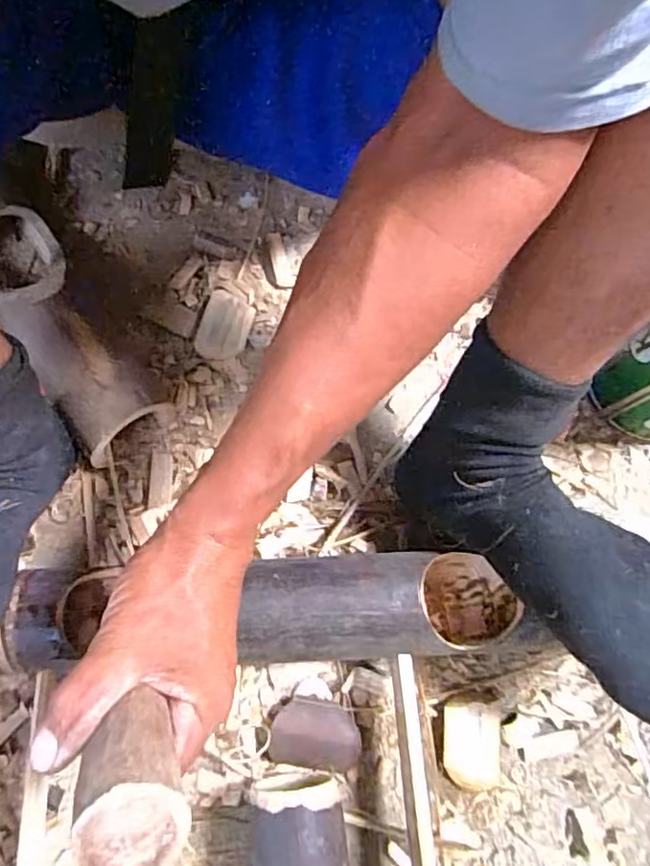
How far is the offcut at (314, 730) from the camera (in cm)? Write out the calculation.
Endpoints: (269, 734), (360, 735)
True span ≈ 6.3 cm
Span in pixels = √((360 - 269)² + (735 - 734)²) = 91 px
Focal length ≈ 620 px
Distance from the camera = focal length · true span / span in pixels = 620 · 6.3 / 91 = 42.9 cm
